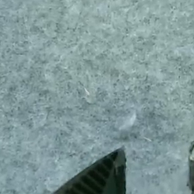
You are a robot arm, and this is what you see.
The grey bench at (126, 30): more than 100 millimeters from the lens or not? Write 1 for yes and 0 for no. 1
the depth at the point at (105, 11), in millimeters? 164 millimeters.
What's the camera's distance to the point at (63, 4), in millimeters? 172 millimeters.
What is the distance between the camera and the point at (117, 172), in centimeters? 11.9 centimeters.
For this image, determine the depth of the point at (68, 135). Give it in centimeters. 15.9 centimeters.
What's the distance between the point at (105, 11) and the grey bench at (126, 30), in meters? 0.015 meters.
